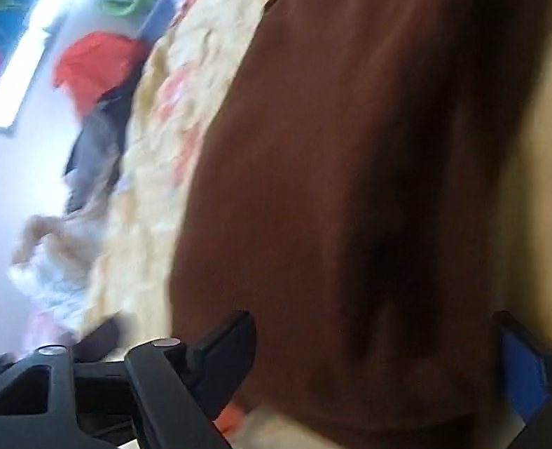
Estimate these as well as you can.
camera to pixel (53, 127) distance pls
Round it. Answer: About 225 cm.
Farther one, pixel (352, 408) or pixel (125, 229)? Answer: Pixel (125, 229).
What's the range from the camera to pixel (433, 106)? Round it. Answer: About 17 cm.
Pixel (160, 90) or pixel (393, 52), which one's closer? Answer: Pixel (393, 52).
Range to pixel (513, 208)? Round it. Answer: About 15 cm.
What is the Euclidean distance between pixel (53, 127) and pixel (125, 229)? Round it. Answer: About 184 cm.
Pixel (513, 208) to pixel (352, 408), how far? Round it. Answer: About 8 cm.
